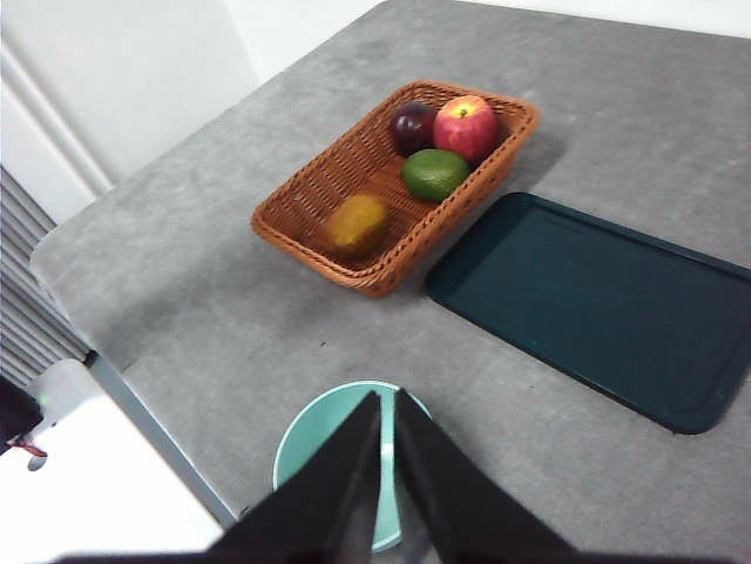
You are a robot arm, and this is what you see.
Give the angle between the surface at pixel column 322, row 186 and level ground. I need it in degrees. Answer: 73
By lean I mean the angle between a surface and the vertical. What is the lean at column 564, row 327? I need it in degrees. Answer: 89
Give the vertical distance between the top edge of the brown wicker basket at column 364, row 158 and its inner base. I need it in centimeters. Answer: 5.3
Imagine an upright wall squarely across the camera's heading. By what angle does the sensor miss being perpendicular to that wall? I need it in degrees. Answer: 43
